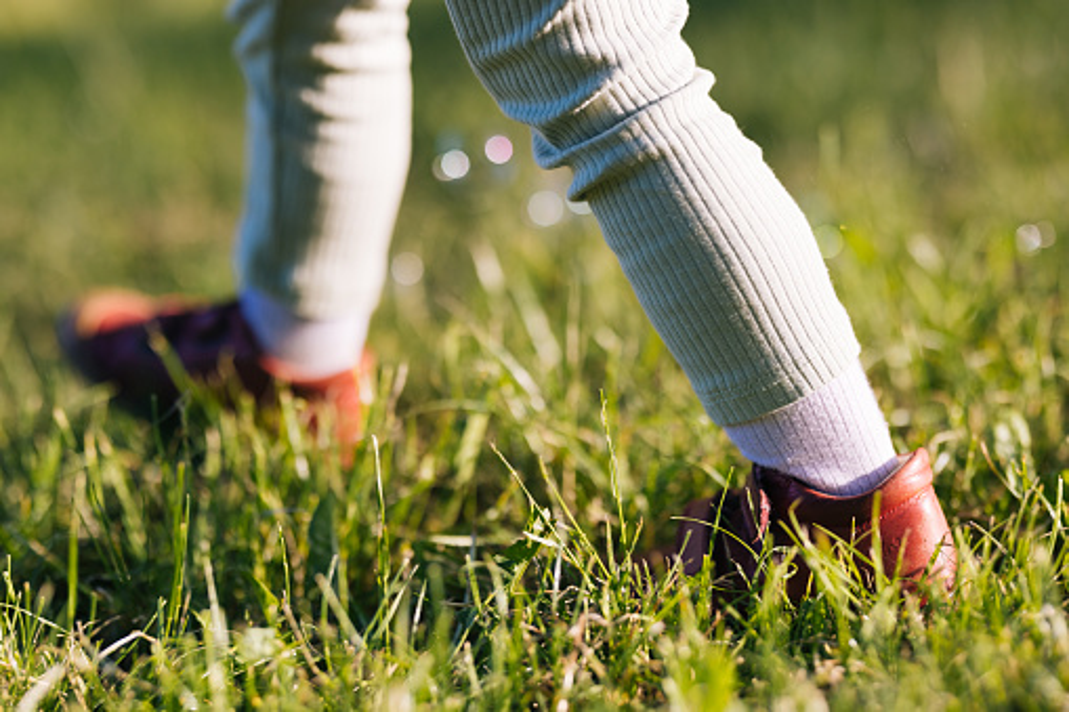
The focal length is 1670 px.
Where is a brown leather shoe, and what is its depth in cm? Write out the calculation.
Pixel: (198, 351)
Edge pixels: (59, 322), (360, 402)
Span in pixels = √((360 - 59)² + (402 - 322)²) = 311 px
Real span ≈ 15.5 cm
Depth = focal length · real span / span in pixels = 1670 · 15.5 / 311 = 83.2 cm
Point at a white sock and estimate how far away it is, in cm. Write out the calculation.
Pixel: (824, 437)
Edge pixels: (731, 440), (889, 435)
Span in pixels = √((889 - 731)² + (440 - 435)²) = 158 px
Real span ≈ 5.8 cm
Depth = focal length · real span / span in pixels = 1670 · 5.8 / 158 = 61.3 cm
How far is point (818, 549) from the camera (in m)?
0.617
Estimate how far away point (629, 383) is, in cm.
79.6
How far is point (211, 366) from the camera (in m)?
0.814
